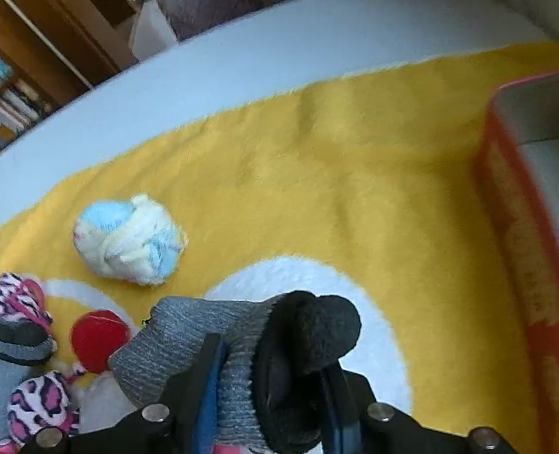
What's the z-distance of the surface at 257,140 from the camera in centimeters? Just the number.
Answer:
25.7
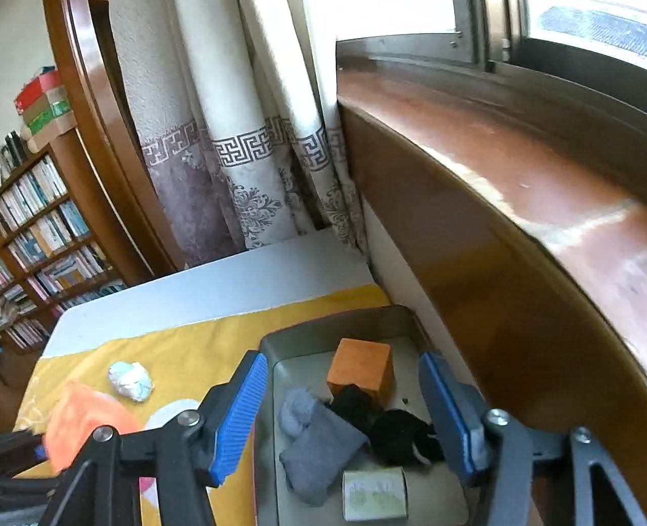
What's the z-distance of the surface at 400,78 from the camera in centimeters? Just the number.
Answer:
34.6
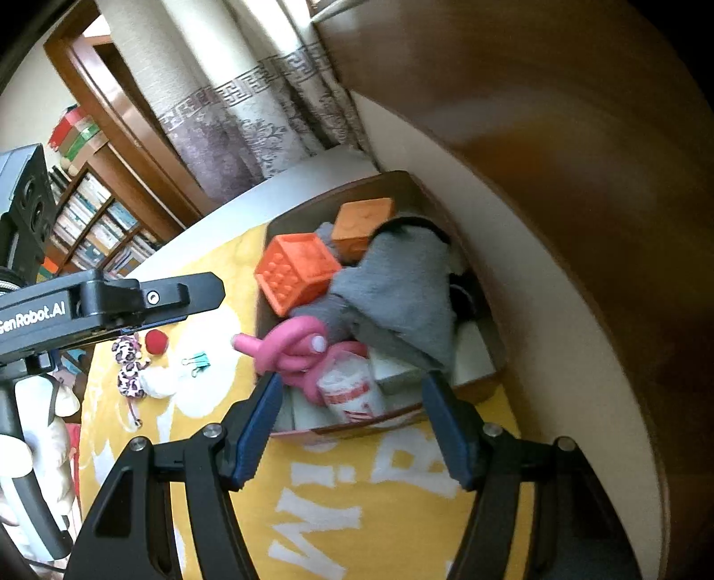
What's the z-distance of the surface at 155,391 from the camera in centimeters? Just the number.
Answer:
27.2
